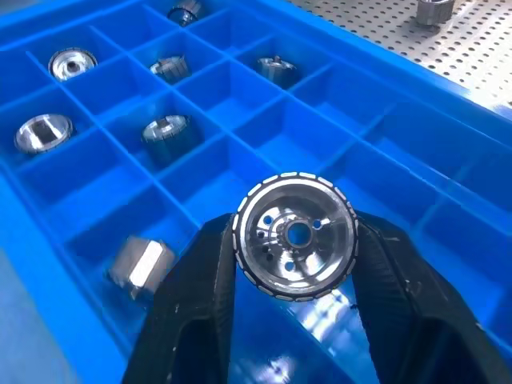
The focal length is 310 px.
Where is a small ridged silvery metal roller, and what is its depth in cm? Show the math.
Position in the image: (170, 136)
Endpoints: (148, 150), (191, 123)
Span in pixels = √((191 - 148)² + (150 - 123)²) = 51 px
True span ≈ 3.3 cm
Distance from the camera = focal length · true span / span in pixels = 310 · 3.3 / 51 = 20.1 cm
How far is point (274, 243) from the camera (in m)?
0.099
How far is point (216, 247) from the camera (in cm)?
8.1
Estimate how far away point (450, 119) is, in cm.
18.5
